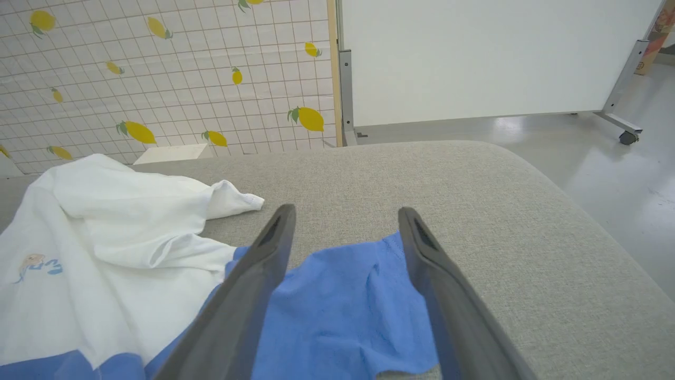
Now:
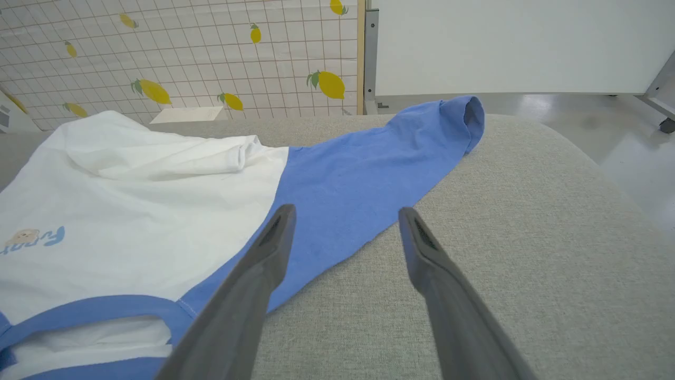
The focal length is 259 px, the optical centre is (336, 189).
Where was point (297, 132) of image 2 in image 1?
[274, 166]
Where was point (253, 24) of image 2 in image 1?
[234, 67]
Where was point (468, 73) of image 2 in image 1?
[437, 101]
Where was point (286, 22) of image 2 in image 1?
[265, 65]
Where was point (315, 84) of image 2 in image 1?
[296, 119]
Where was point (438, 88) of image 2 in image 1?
[411, 117]
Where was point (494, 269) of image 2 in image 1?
hidden
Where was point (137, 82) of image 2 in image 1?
[122, 124]
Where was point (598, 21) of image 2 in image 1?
[550, 50]
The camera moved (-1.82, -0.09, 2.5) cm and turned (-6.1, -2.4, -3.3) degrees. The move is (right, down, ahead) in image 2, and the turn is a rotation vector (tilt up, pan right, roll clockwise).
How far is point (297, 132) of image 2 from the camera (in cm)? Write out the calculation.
In image 1: (274, 166)
Lens distortion: small
Without the rotation = (274, 166) rotated by (6.1, 2.4, 3.3) degrees = (287, 135)
Disparity in x = 287 - 297 = -10 px
Pixels from centre = 287 - 336 = -49 px
Depth = (focal length · move right - pixels from centre · move ahead) / disparity = (259 · (-1.82) - (-49) · 2.5) / (-10) = (-471.38 - (-122.5)) / (-10) = -348.88 / (-10) = 34.9 cm
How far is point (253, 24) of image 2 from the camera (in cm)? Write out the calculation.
In image 1: (234, 67)
Lens distortion: small
Without the rotation = (234, 67) rotated by (6.1, 2.4, 3.3) degrees = (249, 28)
Disparity in x = 249 - 253 = -4 px, too small to triangulate
Estimated depth ≈ 69.5 cm
